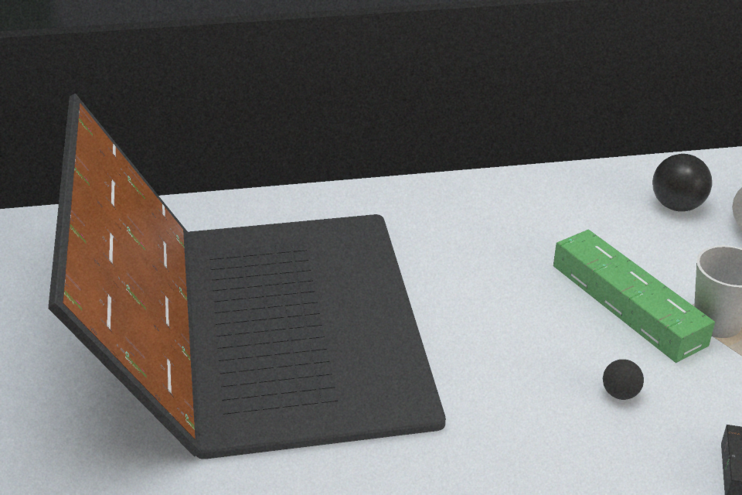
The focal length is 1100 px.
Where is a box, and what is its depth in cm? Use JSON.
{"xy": [634, 295], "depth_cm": 116.5}
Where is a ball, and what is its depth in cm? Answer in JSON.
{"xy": [623, 379], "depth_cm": 106.5}
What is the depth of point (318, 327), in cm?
115.4
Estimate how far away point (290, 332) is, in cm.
114.8
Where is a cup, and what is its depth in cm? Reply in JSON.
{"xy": [719, 294], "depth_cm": 112.4}
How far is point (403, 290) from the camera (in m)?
1.21
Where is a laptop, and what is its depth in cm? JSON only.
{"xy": [236, 314], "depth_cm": 117.1}
